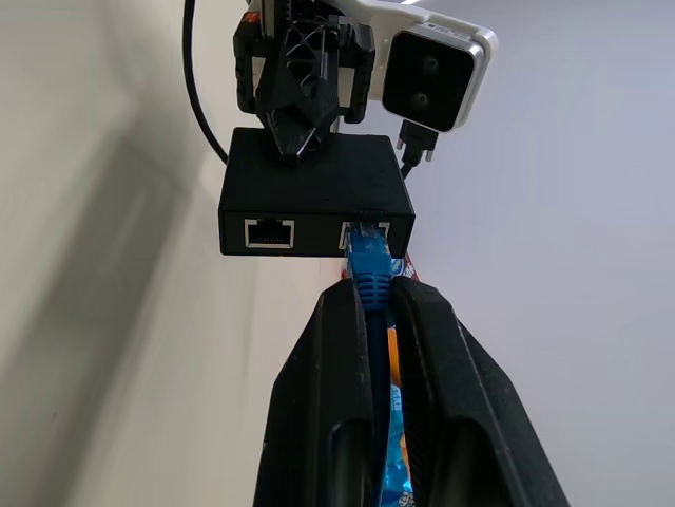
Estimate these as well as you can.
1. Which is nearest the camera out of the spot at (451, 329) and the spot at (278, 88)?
the spot at (451, 329)
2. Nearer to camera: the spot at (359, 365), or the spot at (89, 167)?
the spot at (359, 365)
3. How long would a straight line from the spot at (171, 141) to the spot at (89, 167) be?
83 millimeters
